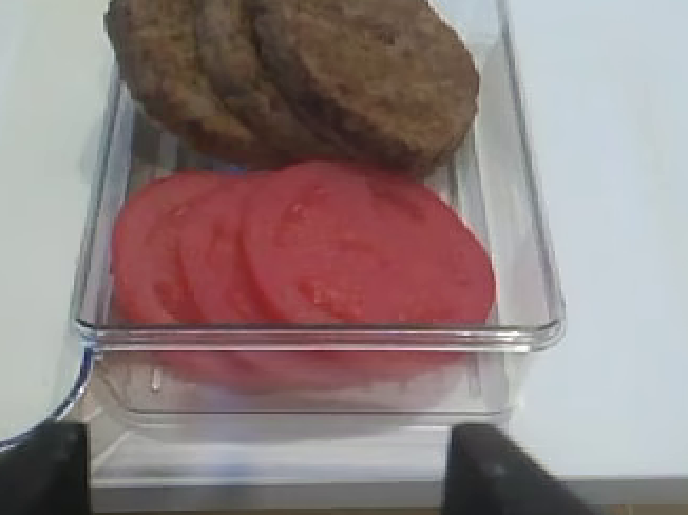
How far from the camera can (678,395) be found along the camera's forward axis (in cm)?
32.1

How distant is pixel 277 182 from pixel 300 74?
0.035 m

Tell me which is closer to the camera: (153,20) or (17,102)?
(153,20)

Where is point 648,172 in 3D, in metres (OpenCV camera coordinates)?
(0.109, -0.030, 0.381)

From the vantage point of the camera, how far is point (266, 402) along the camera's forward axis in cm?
30.8

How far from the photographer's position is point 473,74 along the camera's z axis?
0.380m

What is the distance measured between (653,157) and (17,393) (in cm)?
23.8

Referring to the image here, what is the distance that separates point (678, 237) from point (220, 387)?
0.167 meters

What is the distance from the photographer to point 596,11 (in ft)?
1.434

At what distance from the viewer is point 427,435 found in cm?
30.9

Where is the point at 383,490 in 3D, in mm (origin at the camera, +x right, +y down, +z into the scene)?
(11, 69, 302)

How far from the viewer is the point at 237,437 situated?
0.306 m

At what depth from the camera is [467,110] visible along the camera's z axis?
1.198 ft

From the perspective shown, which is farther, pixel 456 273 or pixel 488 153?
pixel 488 153

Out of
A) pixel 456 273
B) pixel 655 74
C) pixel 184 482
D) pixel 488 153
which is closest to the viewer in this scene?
pixel 184 482

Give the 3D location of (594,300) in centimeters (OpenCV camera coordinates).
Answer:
(8.1, 1.4, 34.3)

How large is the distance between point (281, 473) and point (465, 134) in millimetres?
139

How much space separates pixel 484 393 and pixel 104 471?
0.116 m

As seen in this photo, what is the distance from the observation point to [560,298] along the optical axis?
0.920ft

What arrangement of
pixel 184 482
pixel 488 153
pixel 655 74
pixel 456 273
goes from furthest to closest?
pixel 655 74, pixel 488 153, pixel 456 273, pixel 184 482

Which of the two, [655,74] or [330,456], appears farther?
[655,74]

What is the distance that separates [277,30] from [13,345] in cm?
13.2

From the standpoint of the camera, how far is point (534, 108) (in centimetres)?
40.0
